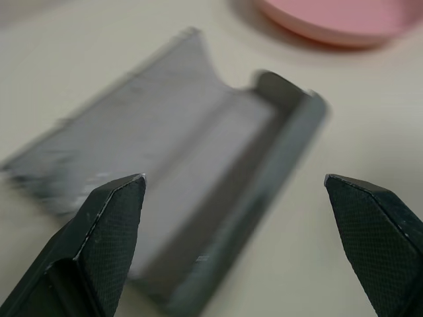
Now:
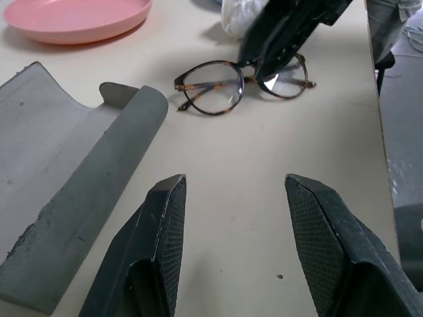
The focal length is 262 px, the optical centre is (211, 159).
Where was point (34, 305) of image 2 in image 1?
out of view
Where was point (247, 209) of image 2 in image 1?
out of view
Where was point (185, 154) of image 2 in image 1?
out of view
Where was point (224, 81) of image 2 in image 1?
out of view
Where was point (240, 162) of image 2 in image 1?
out of view
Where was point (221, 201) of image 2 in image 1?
out of view
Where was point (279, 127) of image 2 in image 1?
out of view
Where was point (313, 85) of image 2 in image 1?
out of view
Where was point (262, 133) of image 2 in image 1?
out of view
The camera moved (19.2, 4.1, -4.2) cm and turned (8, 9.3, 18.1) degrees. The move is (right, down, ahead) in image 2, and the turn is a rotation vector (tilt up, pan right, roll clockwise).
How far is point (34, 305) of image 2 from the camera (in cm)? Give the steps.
Match in image 1: out of view, so can't triangulate
Depth ≈ 11.4 cm
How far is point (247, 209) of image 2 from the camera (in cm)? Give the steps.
Match in image 1: out of view, so can't triangulate
Depth ≈ 15.9 cm
